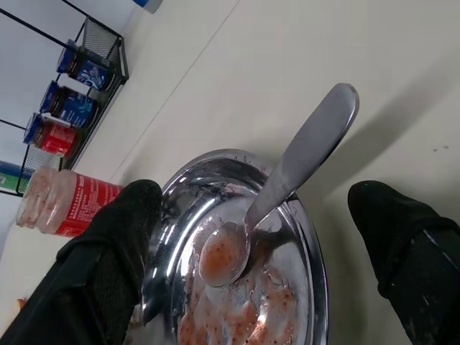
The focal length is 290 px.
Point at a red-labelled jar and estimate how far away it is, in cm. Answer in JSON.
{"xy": [58, 139], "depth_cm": 50.1}
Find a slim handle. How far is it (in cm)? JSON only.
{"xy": [342, 107], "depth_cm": 7.3}
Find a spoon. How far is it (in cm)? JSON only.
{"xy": [226, 251], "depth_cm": 14.5}
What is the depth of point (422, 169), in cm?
10.1
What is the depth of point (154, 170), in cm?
26.5
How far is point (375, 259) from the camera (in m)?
0.08
